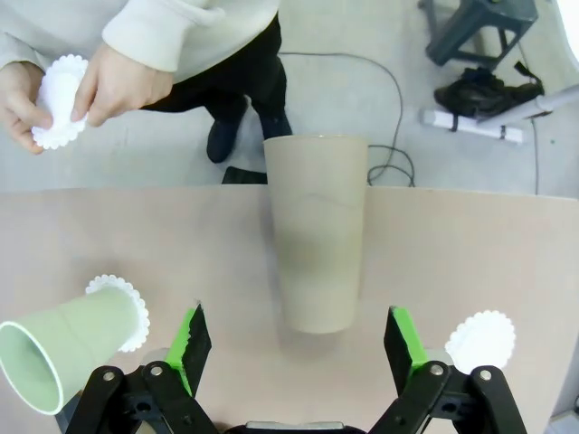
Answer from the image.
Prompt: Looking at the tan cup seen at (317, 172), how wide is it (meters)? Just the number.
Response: 0.068

